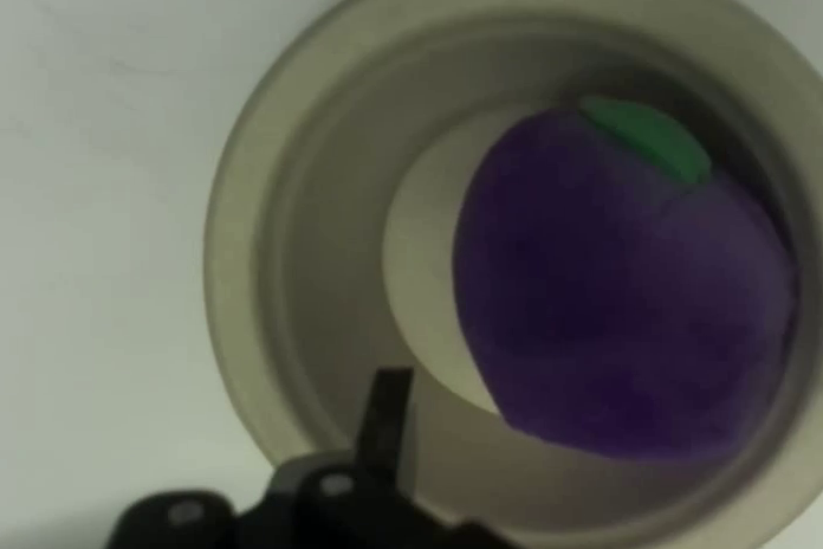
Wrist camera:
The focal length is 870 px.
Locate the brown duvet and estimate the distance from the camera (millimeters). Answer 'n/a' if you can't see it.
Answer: n/a
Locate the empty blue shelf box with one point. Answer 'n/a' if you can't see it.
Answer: n/a
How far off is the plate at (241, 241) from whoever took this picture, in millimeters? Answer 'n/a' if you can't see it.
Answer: around 215 millimetres
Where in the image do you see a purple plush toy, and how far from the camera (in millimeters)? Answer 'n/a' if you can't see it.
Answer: (626, 302), 170 millimetres
